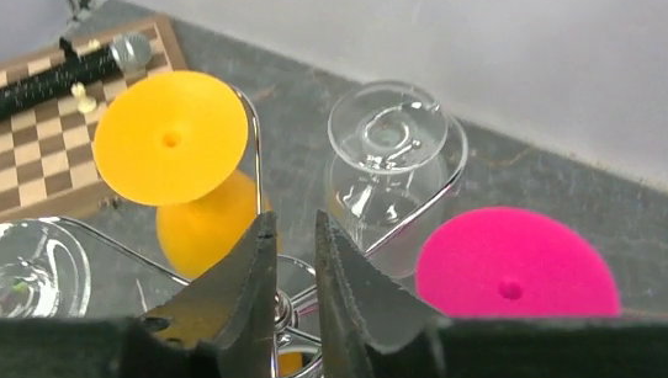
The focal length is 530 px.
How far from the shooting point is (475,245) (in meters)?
0.23

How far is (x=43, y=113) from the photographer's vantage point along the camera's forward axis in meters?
0.66

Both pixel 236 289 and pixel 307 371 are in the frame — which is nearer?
pixel 236 289

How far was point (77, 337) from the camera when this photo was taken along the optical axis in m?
0.03

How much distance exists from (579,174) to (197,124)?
53.3cm

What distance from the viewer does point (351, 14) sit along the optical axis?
2.142 ft

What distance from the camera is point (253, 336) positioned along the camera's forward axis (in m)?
0.08

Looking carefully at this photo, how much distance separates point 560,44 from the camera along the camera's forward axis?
0.57m

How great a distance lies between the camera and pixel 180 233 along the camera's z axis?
1.006 ft

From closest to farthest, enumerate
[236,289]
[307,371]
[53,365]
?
[53,365], [236,289], [307,371]

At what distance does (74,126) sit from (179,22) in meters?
0.24

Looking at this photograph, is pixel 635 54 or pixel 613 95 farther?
pixel 613 95

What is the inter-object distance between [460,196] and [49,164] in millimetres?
493

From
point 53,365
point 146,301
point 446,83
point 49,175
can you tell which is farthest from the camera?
point 446,83

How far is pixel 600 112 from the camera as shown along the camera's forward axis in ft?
2.03

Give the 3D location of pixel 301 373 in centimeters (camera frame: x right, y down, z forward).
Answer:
(-3.2, 17.5, 51.2)

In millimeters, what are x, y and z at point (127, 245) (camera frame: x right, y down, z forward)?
(-235, 64, 595)

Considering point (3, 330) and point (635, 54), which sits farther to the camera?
point (635, 54)

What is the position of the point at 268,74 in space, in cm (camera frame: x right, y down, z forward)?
(-9.3, -16.1, 73.5)

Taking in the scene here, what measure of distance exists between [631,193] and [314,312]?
0.39 m

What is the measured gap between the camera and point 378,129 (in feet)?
0.84

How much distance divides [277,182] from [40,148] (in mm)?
300

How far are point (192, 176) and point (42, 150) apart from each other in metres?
0.49
